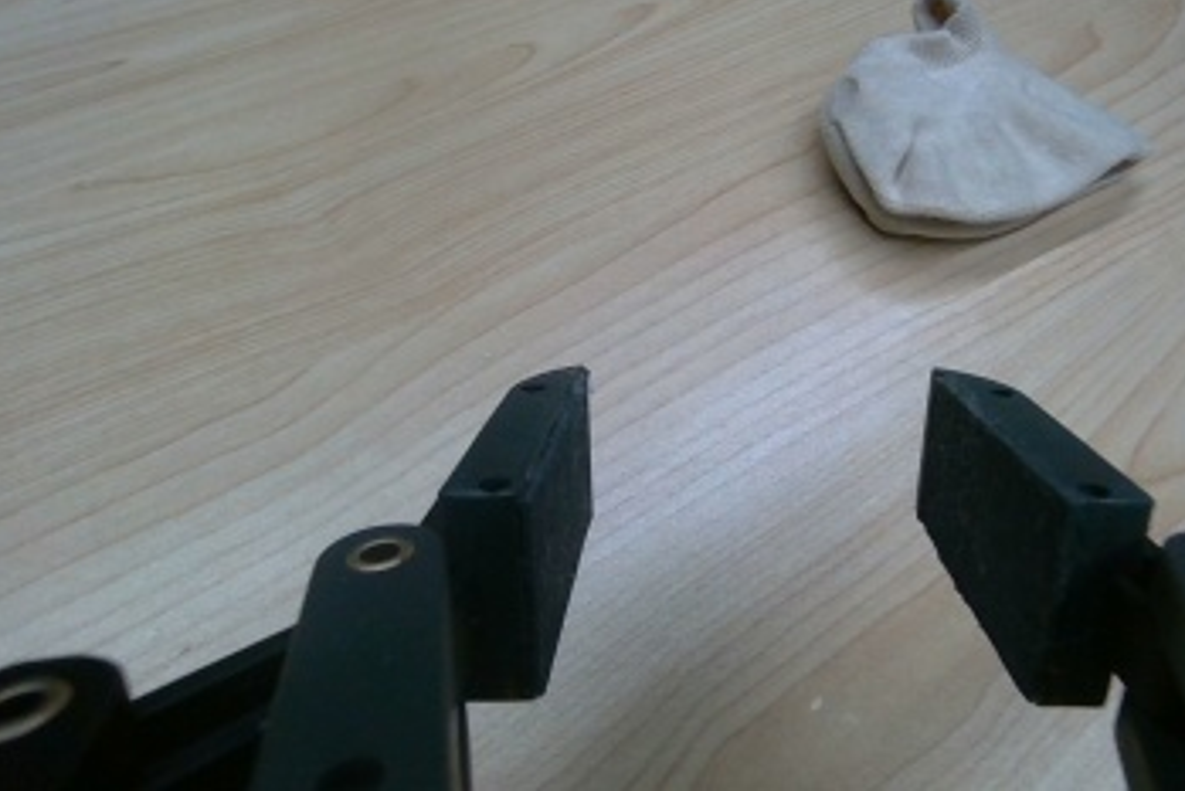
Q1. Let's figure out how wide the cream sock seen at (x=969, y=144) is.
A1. Probably around 6.5 cm.

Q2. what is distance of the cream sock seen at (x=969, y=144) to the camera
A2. It's about 19.8 cm away.

